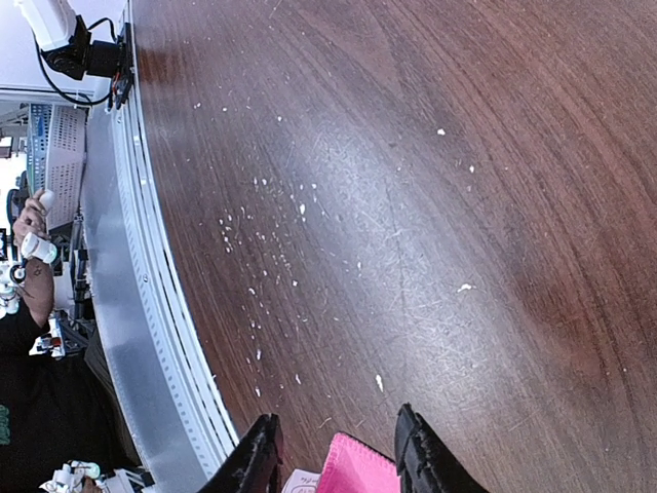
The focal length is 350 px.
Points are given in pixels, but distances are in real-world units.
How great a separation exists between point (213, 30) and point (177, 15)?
12.6cm

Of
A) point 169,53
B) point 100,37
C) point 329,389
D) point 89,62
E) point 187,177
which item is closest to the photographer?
point 329,389

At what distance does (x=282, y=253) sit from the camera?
212 millimetres

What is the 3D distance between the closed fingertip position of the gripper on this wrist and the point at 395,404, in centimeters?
8.1

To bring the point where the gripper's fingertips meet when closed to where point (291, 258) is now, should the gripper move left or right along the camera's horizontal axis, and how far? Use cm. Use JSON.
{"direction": "left", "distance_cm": 2.7}

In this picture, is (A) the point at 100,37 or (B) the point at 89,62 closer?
(B) the point at 89,62

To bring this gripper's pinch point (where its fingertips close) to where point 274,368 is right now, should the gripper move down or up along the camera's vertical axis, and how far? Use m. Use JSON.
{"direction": "down", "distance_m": 0.030}

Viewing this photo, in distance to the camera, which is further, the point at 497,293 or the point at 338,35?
the point at 338,35

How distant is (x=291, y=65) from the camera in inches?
7.82

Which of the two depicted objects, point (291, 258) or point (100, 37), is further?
point (100, 37)

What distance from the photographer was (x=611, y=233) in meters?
0.097

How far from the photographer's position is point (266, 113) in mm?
216

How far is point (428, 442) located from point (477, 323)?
0.241ft

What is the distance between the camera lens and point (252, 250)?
0.232 meters

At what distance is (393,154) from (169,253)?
0.269 meters

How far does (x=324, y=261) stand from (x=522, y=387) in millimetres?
118

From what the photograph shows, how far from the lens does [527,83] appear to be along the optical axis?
0.112 metres

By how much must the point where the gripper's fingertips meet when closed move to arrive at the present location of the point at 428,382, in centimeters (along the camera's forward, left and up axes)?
(5.8, -4.3, -1.0)

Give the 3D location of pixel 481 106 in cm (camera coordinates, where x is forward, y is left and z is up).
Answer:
(12.6, -6.1, 5.7)

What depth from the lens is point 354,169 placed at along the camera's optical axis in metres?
0.172

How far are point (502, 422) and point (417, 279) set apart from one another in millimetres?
76

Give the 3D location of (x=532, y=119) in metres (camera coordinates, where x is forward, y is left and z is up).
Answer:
(0.113, -0.077, 0.048)

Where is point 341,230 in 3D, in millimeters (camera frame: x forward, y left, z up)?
(180, -4, 7)

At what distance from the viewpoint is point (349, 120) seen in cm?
17.2

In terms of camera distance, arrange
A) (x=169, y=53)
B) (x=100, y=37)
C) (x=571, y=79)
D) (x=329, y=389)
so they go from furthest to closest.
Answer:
(x=100, y=37)
(x=169, y=53)
(x=329, y=389)
(x=571, y=79)

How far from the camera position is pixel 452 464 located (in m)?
0.063

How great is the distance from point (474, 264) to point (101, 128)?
73.8 centimetres
